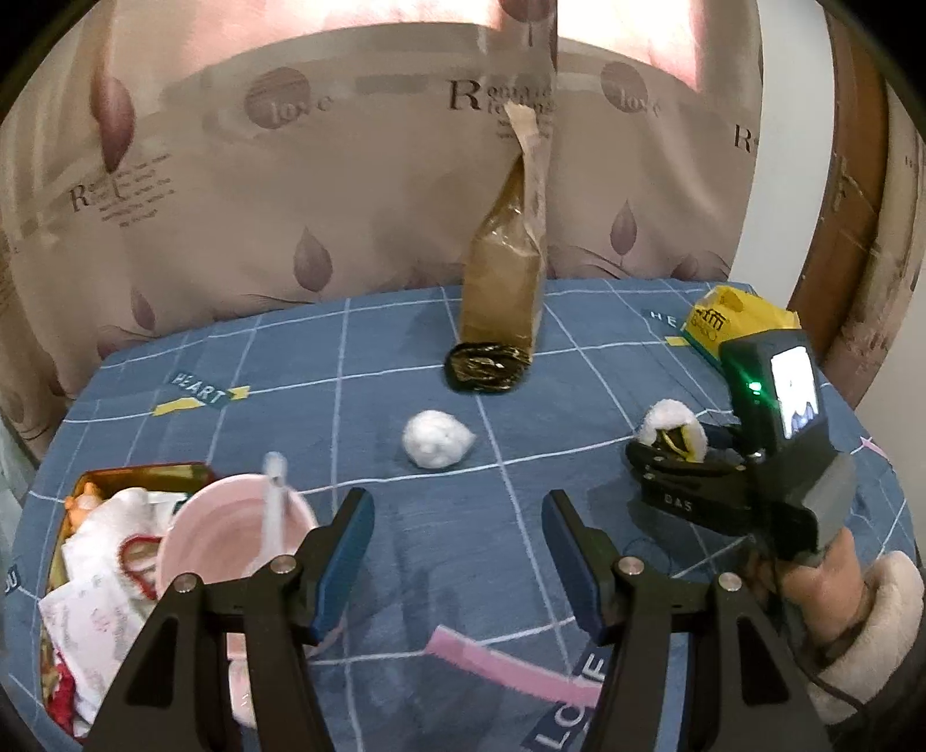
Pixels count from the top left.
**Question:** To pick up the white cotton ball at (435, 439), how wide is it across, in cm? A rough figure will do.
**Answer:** 4 centimeters

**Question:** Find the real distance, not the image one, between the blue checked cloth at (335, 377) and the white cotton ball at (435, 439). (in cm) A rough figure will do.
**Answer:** 15 centimeters

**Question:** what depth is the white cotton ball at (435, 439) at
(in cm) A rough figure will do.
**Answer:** 23 centimeters

